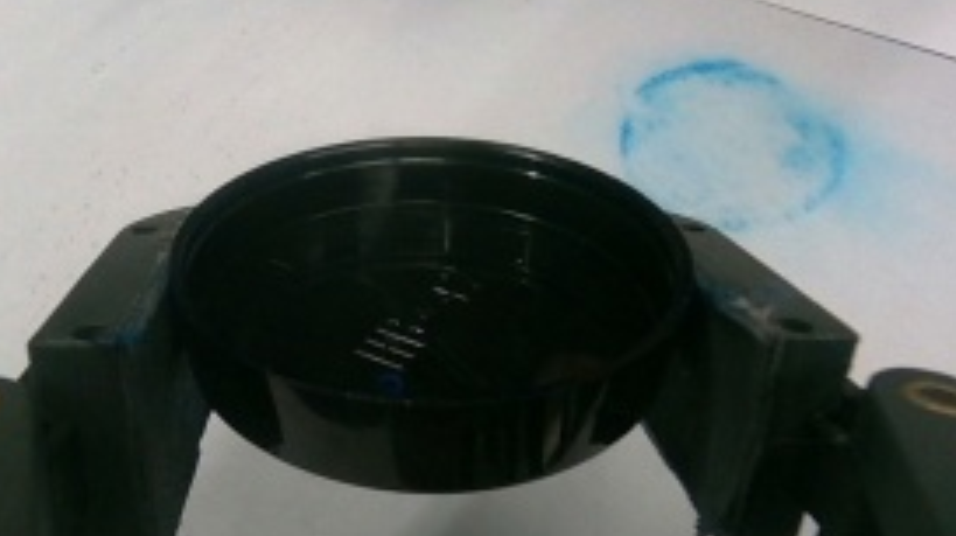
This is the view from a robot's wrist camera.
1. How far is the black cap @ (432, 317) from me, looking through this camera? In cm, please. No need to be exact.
10 centimetres from the camera.
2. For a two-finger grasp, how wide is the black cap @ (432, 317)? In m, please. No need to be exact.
roughly 0.06 metres
